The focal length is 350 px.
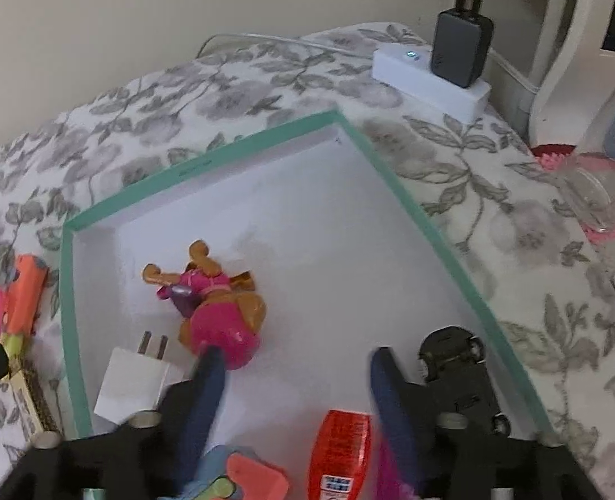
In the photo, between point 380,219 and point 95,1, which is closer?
point 380,219

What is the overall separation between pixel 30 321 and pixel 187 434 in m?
0.226

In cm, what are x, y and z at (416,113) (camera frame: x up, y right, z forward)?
(12.4, 10.0, 29.0)

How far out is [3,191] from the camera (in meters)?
0.299

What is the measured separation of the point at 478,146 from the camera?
0.266m

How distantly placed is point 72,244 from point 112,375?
11.8 centimetres

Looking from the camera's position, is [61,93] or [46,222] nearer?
[46,222]

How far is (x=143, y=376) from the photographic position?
15.8 centimetres

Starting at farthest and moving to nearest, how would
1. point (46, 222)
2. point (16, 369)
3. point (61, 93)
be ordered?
point (61, 93) → point (46, 222) → point (16, 369)

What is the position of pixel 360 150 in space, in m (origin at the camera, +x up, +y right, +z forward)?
(0.071, 0.038, 0.242)

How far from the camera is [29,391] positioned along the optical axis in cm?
16.4

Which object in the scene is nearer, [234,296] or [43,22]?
[234,296]

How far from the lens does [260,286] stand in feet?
0.689

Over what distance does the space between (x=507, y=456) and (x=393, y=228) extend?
17.5 cm

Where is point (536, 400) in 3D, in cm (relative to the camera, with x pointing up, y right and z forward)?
(-7.4, 11.6, 13.5)

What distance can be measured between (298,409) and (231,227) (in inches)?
5.03

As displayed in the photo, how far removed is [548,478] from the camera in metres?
0.048

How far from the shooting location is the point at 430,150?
0.264 meters

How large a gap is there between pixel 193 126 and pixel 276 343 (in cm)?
22.2

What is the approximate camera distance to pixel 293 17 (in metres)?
0.395

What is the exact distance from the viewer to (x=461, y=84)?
0.860 ft

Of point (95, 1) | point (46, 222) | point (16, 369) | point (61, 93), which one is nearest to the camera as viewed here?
point (16, 369)

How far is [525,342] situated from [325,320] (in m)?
0.126
